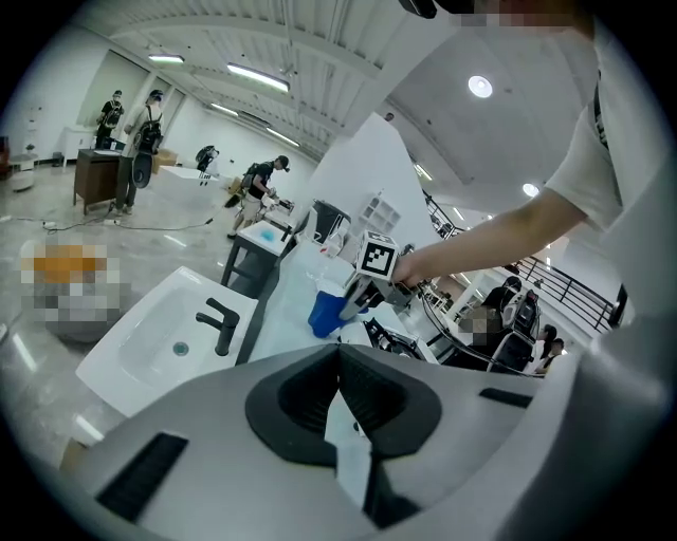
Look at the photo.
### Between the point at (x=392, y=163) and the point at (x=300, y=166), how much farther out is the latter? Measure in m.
1.47

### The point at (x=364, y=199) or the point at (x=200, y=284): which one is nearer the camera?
point at (x=200, y=284)

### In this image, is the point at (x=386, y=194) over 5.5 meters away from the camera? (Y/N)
N

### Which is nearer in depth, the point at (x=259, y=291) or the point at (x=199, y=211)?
point at (x=259, y=291)

